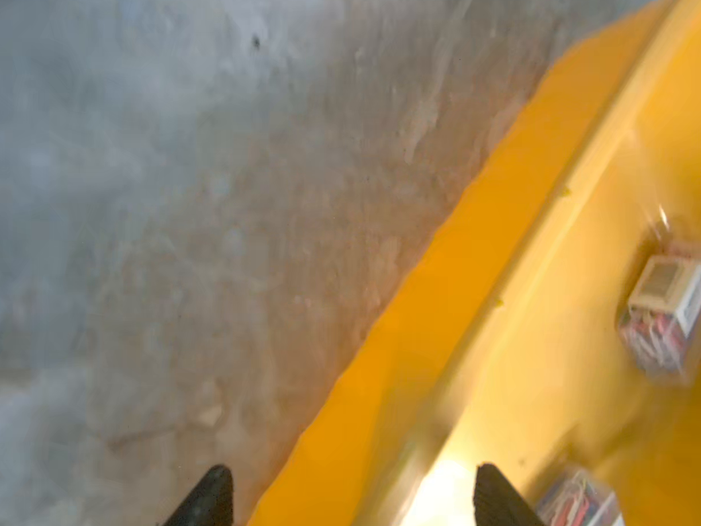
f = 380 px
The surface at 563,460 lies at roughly 0.210 m from the camera.
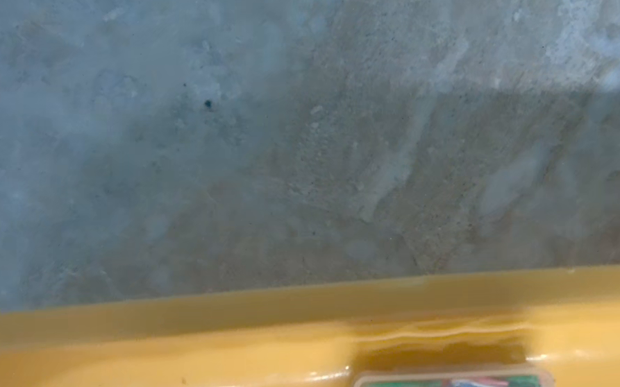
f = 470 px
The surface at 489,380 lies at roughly 0.141 m from the camera.
